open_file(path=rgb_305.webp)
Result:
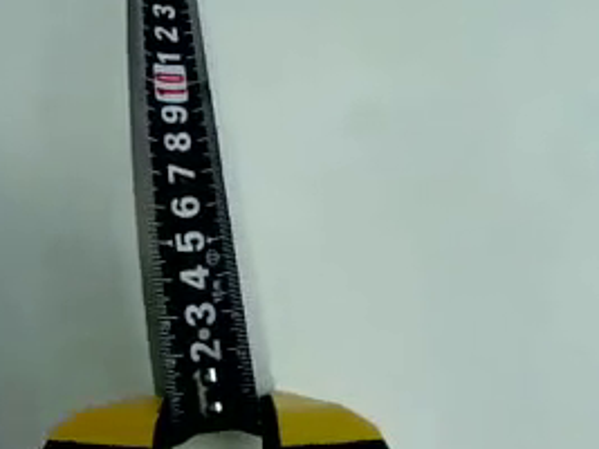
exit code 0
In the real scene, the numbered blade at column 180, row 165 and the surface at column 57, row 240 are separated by 4.7 centimetres, point to point.
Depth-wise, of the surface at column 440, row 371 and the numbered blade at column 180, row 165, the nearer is the numbered blade at column 180, row 165.
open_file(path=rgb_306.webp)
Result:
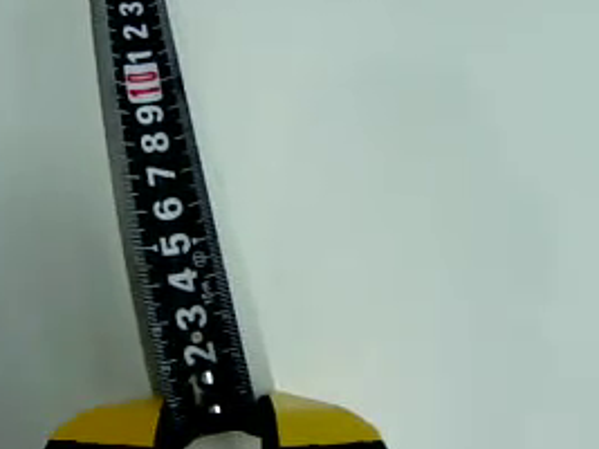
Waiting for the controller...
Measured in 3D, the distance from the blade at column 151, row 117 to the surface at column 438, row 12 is 12.7 centimetres.
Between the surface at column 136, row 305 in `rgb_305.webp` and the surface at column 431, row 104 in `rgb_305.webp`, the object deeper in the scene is the surface at column 431, row 104 in `rgb_305.webp`.
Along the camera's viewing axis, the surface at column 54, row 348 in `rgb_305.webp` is 12.5 centimetres out.
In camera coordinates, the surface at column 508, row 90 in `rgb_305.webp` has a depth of 18.1 centimetres.
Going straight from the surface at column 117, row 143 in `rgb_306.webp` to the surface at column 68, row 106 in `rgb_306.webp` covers 3.6 centimetres.
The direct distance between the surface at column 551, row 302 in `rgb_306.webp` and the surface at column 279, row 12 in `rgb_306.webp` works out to 14.8 centimetres.
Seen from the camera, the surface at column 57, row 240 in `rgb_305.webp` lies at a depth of 13.2 centimetres.
